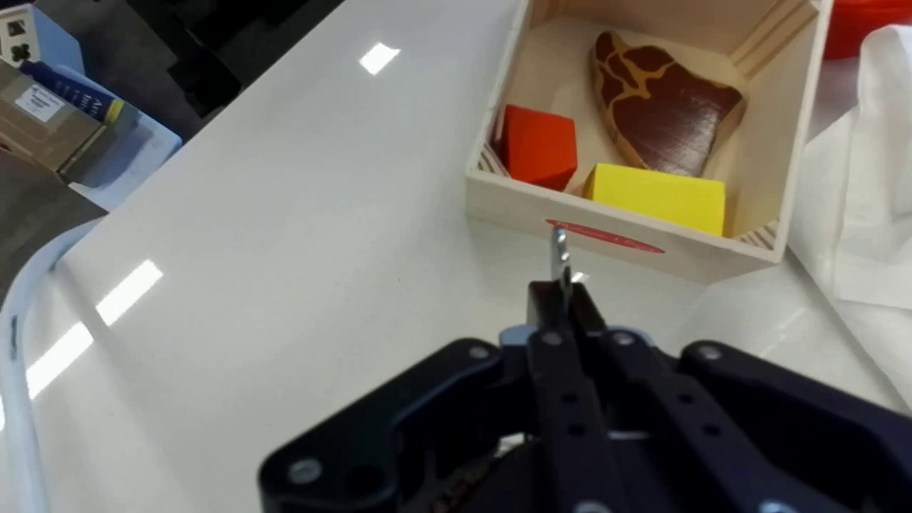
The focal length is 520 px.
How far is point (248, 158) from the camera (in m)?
0.285
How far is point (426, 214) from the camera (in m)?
0.276
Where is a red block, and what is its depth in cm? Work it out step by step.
Location: (539, 132)
Opposite edges: (501, 140), (576, 157)
Size in pixels = √((576 - 501)² + (157 - 140)²) = 77 px
Real size ≈ 3.5 cm
Distance = focal length · real size / size in pixels = 520 · 3.5 / 77 = 23.6 cm
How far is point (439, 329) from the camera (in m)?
0.266
